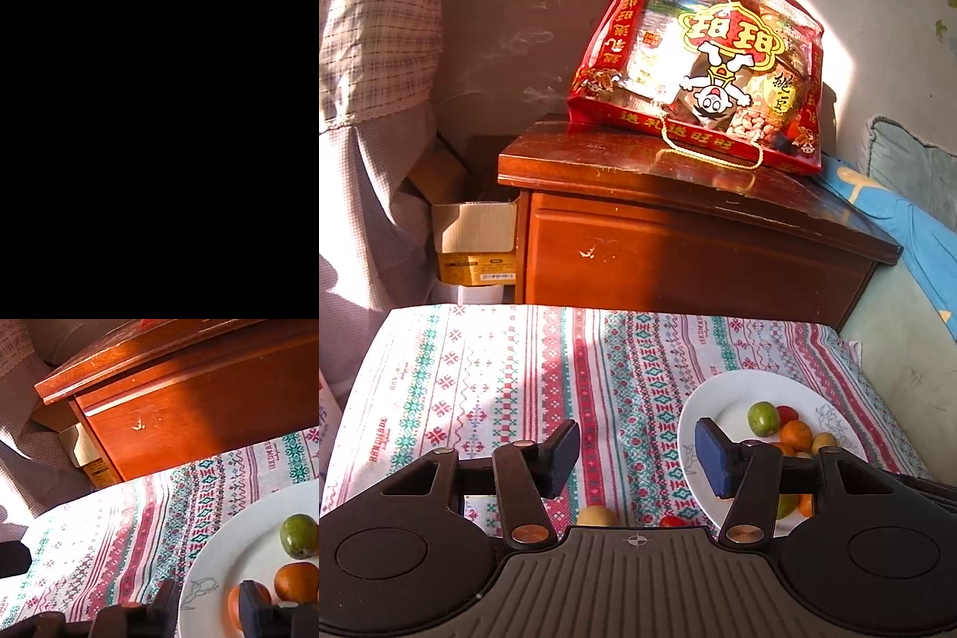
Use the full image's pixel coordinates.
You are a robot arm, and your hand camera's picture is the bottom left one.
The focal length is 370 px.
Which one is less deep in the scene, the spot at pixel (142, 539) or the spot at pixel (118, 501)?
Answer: the spot at pixel (142, 539)
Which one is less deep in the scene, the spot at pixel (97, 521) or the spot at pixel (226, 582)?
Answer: the spot at pixel (226, 582)
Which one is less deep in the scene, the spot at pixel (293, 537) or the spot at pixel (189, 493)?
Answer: the spot at pixel (293, 537)
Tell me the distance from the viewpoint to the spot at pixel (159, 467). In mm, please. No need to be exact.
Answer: 453 millimetres
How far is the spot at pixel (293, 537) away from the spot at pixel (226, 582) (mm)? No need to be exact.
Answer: 60 millimetres
